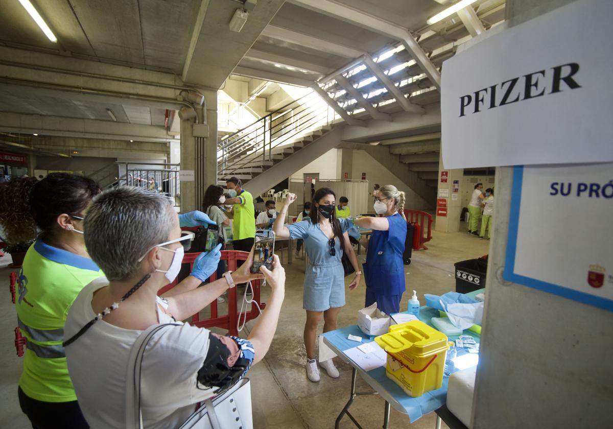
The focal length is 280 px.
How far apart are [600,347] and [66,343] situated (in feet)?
4.40

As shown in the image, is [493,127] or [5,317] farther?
[5,317]

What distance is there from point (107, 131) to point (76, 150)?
502 cm

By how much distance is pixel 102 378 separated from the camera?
79cm

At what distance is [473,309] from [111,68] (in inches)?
259

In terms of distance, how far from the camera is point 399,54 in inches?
221

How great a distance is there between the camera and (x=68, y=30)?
411 cm

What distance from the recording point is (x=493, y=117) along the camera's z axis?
2.31 ft

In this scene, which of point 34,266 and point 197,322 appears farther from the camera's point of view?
point 197,322

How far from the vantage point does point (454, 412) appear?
131cm

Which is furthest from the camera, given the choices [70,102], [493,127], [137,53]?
[70,102]

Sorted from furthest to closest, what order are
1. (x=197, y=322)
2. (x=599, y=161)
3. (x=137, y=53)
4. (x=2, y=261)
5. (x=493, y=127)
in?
1. (x=2, y=261)
2. (x=137, y=53)
3. (x=197, y=322)
4. (x=493, y=127)
5. (x=599, y=161)

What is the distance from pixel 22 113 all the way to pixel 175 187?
4.89 metres

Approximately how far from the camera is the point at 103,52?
4.77 m

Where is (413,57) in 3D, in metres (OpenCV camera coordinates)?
(1.97, -2.90, 5.22)

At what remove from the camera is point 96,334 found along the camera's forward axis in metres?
0.81

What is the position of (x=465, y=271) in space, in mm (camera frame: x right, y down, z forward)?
(1916, 688, 3414)

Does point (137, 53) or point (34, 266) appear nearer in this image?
point (34, 266)

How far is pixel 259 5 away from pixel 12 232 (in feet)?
9.77

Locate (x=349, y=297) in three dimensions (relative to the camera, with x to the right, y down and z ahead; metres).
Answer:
(0.71, 1.37, 4.65)

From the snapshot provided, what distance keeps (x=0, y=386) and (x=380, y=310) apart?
11.9 ft

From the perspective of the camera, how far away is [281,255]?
6.66 metres

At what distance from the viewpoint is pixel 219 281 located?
1.49 m
